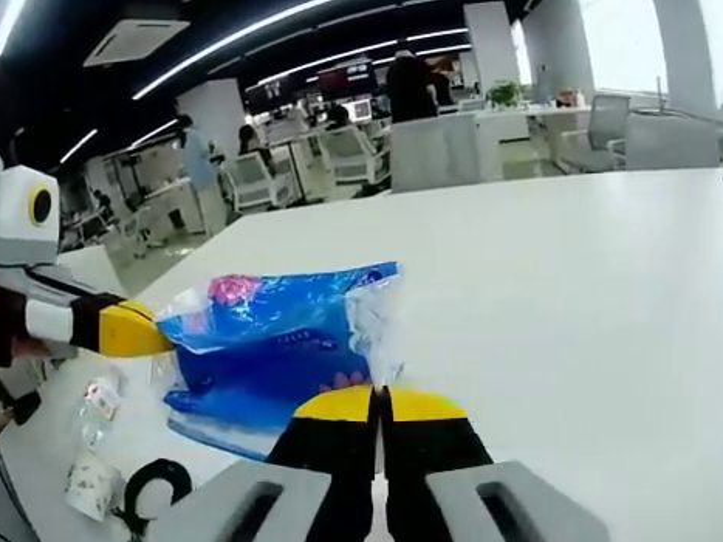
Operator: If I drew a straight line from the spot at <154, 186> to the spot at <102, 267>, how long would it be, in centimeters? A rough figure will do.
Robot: 358
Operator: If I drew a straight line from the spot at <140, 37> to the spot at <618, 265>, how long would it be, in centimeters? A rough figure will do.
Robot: 378
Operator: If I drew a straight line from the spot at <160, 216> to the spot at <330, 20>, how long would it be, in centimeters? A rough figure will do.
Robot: 408
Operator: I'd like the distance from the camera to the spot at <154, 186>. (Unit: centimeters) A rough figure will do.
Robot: 450
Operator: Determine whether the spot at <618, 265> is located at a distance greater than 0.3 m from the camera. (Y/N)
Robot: Y.
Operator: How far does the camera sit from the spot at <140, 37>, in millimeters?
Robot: 2019
